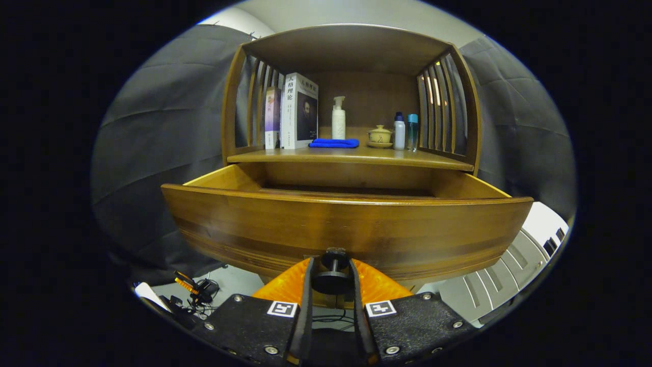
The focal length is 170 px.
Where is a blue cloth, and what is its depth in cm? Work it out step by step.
Pixel: (333, 143)
Opposite edges: (310, 143), (359, 143)
Size in pixels = 359 − 310 = 49 px
Actual size ≈ 14.4 cm
Distance from the camera = focal length × actual size ÷ size in pixels = 170 × 14.4 ÷ 49 = 50.0 cm
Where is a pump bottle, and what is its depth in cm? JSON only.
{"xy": [338, 118], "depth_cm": 47.9}
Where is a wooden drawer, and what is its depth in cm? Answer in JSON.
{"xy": [347, 225], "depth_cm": 14.0}
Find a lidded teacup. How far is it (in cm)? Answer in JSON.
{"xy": [380, 135], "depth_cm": 46.3}
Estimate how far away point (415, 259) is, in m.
0.149
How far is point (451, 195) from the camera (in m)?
0.307
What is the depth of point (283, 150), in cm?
40.0
